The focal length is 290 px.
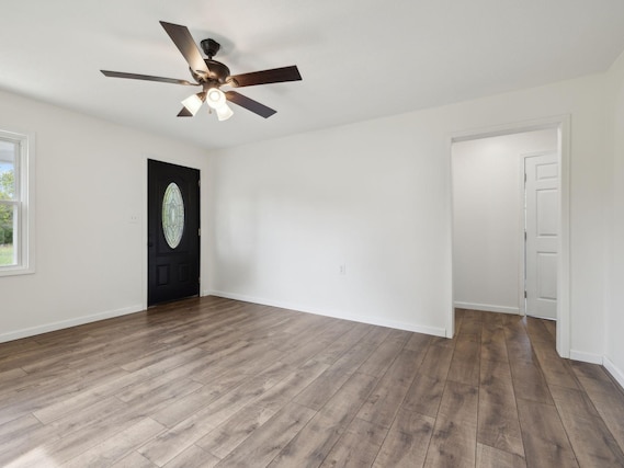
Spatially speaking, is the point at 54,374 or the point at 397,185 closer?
the point at 54,374

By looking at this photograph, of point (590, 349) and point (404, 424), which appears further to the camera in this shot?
point (590, 349)

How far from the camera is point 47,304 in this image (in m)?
3.19

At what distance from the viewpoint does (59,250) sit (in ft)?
10.8

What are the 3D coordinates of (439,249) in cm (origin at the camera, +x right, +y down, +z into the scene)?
(140, 17, 334)

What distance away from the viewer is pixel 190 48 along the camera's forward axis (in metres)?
1.75

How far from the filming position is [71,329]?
329cm

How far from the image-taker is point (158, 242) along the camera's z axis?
14.3 feet

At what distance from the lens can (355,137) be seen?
150 inches

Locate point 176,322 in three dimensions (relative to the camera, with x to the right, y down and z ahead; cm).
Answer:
(-171, 111, 361)

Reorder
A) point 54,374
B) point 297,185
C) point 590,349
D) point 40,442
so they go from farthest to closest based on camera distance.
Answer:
point 297,185 > point 590,349 > point 54,374 > point 40,442

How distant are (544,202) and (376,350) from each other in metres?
3.05

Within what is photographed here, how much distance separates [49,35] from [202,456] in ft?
9.56

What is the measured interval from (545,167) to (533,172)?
5.4 inches

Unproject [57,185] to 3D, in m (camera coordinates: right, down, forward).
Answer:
(-2.93, -0.55, 3.24)

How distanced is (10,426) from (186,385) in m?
1.00

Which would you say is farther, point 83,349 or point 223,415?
point 83,349

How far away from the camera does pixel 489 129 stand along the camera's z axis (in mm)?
3104

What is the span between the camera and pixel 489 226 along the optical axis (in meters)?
4.34

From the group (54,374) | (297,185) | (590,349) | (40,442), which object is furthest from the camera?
(297,185)

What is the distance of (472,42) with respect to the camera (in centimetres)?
220

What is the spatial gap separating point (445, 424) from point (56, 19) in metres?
3.58

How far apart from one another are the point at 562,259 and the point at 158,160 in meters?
5.00
